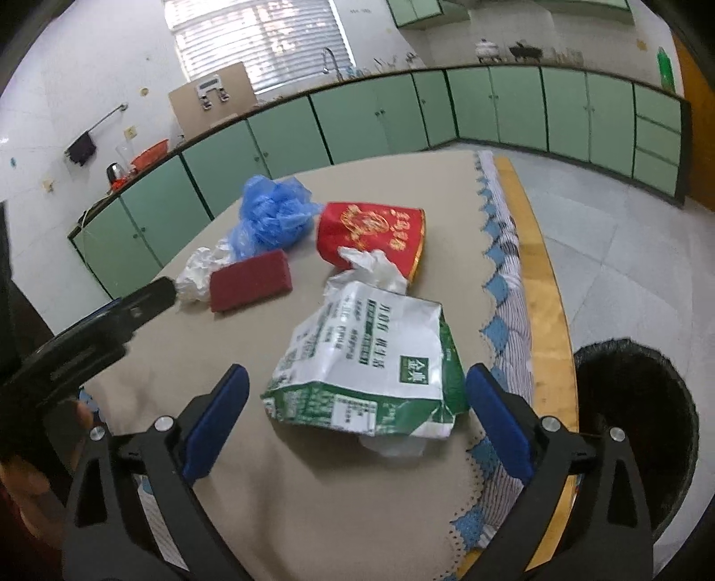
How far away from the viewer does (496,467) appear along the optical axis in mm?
92

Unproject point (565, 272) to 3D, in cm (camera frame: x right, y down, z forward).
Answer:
(72.8, -7.0, 76.4)

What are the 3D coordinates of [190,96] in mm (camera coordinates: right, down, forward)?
(-1059, -1231, 1137)

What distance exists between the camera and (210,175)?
1315 millimetres

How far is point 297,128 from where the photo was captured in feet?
4.779

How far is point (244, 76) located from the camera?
1249 mm

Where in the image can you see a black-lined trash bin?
(638, 428)

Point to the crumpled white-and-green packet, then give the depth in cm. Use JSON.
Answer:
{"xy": [370, 358], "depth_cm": 11.1}

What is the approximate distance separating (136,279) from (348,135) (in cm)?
167.5

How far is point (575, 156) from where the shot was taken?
1.312 metres

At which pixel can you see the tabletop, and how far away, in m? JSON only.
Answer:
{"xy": [312, 513], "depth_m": 0.098}

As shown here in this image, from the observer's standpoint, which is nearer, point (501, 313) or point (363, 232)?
point (501, 313)

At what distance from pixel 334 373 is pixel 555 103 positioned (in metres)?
2.212

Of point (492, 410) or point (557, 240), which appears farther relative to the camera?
point (557, 240)

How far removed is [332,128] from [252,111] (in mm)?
550

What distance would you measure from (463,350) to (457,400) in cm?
4.4

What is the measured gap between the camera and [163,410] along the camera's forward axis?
0.166 metres

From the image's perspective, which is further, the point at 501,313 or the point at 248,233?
the point at 248,233

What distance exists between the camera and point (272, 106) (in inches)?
51.31

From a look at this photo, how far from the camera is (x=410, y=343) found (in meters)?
0.119
